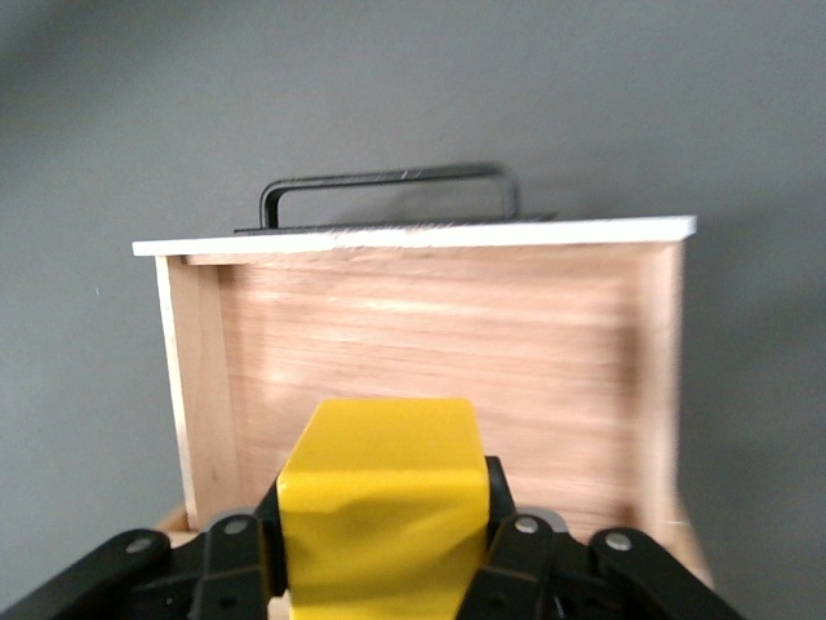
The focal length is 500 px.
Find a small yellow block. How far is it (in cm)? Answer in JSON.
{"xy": [382, 481], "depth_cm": 11.6}
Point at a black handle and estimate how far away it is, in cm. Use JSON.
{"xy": [497, 173], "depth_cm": 28.4}
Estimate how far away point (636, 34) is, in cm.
36.1
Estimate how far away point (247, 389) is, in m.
0.38
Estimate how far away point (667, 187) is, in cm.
38.3
